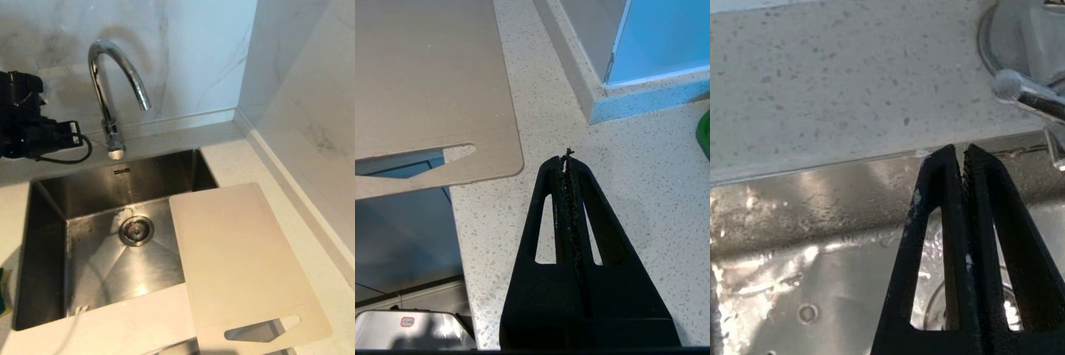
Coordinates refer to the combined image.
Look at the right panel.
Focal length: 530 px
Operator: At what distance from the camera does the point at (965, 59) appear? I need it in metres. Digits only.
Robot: 0.295
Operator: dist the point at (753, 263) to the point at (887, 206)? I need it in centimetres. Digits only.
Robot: 14.5
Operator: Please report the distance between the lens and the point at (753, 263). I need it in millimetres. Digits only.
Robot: 457
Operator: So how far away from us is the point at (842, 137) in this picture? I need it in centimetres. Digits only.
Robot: 28.1
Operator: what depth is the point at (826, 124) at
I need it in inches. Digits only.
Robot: 11.1
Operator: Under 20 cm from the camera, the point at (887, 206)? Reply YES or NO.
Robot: NO.
